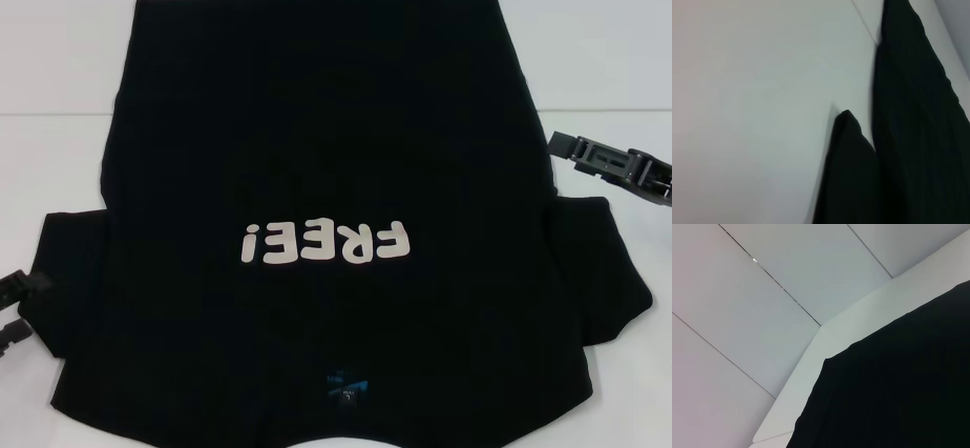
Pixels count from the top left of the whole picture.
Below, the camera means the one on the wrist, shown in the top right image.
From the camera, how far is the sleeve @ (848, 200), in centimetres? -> 25.1 cm
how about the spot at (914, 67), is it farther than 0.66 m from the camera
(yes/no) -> no
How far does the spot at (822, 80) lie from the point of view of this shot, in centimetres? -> 28.1 cm
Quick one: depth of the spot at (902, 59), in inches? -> 18.8 in
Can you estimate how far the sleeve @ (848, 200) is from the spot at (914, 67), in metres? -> 0.312 m
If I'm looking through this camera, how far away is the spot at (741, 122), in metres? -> 0.186 m
